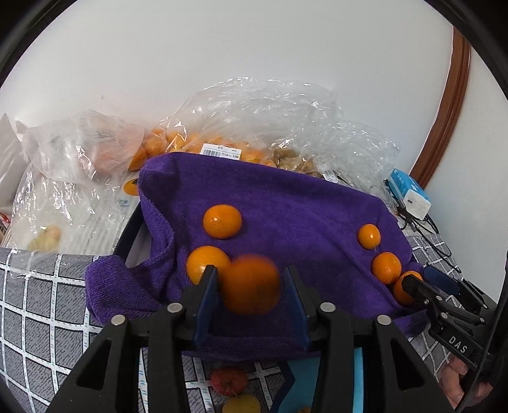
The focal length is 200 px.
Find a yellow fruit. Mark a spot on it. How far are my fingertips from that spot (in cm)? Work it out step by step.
Where the fingertips would meet: pixel (250, 271), depth: about 13.1 cm
Yellow fruit: pixel (205, 255), depth: about 13.4 cm
Ahead = object depth - fingertip depth = 13.4 - 13.1 = 0.3 cm
Right of the fingertips: about -3.2 cm
Down from the fingertips: about -1.0 cm
Distance = sqrt(ahead^2 + right^2 + down^2) = sqrt(0.3^2 + (-3.2)^2 + (-1.0)^2) = 3.4 cm
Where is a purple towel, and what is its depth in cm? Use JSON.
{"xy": [302, 221], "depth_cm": 23.2}
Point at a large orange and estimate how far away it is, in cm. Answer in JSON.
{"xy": [387, 268], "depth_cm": 17.5}
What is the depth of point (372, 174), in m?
0.360
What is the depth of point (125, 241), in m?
0.127
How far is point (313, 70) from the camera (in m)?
0.277
